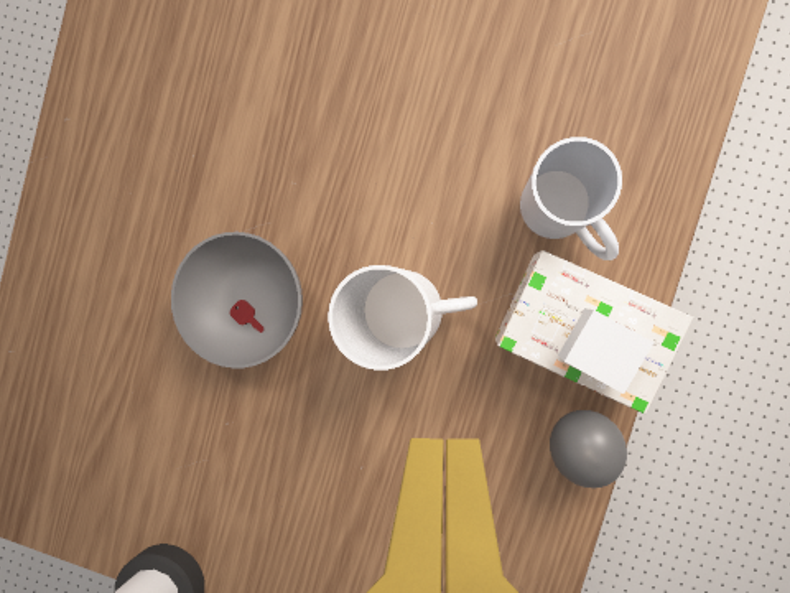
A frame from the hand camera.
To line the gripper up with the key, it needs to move 209 millimetres to the left.
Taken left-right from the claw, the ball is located 119 millimetres to the right.
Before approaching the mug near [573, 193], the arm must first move 124 millimetres to the right and 39 millimetres up.
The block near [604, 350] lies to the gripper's right.
